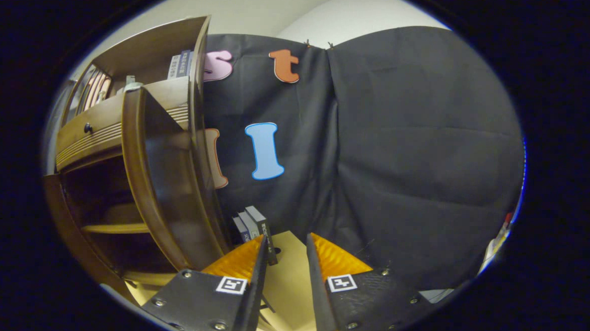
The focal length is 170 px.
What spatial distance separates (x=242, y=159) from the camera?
0.685 m

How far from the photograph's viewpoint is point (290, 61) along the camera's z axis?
0.780 m

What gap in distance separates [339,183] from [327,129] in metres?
0.360

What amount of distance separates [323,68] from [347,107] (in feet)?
1.165

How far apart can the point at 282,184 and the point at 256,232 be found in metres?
0.373

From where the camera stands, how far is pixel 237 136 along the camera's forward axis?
67.0cm

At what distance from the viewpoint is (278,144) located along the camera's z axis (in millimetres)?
769

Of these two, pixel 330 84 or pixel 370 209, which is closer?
pixel 370 209

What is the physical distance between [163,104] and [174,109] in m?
0.032

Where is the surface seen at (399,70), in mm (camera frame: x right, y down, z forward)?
(497, -504, 506)

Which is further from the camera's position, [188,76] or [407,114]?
[407,114]

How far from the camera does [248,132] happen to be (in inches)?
27.32

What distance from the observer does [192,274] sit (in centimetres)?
5.8

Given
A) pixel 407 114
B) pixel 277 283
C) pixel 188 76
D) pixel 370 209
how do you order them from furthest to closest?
1. pixel 370 209
2. pixel 407 114
3. pixel 277 283
4. pixel 188 76

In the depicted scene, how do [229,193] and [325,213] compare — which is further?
[325,213]

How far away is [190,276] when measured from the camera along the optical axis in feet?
0.182

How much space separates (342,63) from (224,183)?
1024mm

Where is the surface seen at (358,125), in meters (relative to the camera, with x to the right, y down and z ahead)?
(0.338, -0.241, 0.783)

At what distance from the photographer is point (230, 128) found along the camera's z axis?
65.3 centimetres

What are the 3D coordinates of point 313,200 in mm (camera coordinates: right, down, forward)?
(101, 213, 854)

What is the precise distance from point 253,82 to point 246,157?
0.438 meters

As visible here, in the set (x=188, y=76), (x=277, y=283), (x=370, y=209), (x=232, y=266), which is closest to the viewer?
(x=232, y=266)

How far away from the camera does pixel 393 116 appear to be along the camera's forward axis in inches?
23.78
